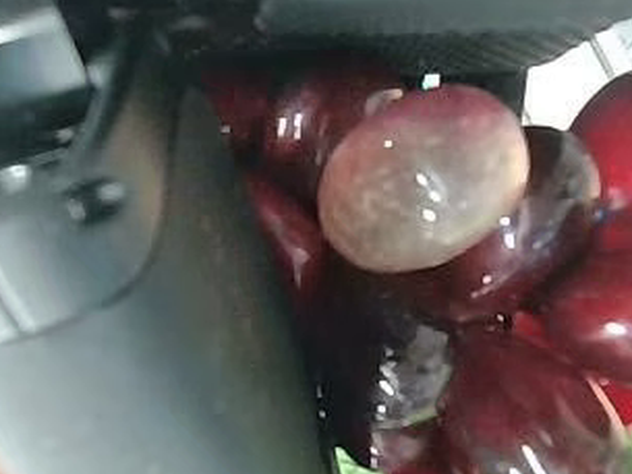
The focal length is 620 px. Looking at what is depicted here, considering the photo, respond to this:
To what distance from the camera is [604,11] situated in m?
0.06

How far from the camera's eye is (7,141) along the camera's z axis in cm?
5.3

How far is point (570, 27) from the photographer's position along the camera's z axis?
0.209ft

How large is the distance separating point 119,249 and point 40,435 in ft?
0.07

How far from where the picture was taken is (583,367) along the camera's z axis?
8.4cm

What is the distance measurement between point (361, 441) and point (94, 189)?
0.169 feet

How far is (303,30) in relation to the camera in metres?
0.06

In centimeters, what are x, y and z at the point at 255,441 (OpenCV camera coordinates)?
(-0.6, 2.2, 6.5)

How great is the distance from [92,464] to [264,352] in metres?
0.02

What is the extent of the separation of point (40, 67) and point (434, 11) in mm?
35

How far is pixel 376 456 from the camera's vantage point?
0.277ft

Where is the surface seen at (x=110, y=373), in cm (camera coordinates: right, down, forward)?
(-1.8, 1.2, 5.4)

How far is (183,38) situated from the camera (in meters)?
0.06

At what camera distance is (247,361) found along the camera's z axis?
2.52 inches

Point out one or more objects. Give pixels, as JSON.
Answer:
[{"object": "grapes", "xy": [572, 288]}]
